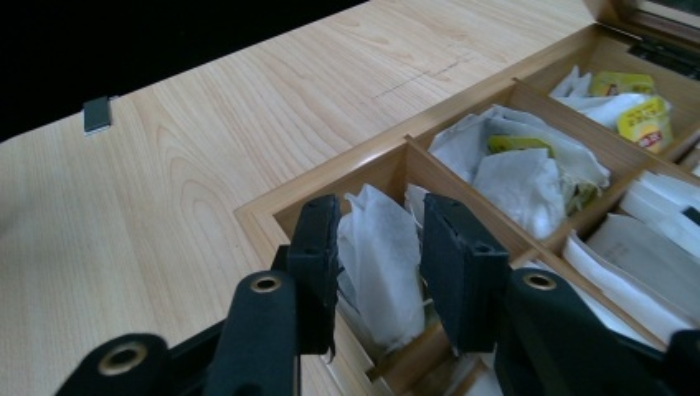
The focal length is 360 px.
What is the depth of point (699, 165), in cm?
14.7
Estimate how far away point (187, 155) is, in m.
0.27
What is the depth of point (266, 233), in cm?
13.3
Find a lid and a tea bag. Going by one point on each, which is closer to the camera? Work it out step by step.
Lid: at (662, 20), depth ≈ 17.5 cm
Tea bag: at (377, 236), depth ≈ 13.6 cm
Depths: 13.6 < 17.5
Closer to the camera: tea bag
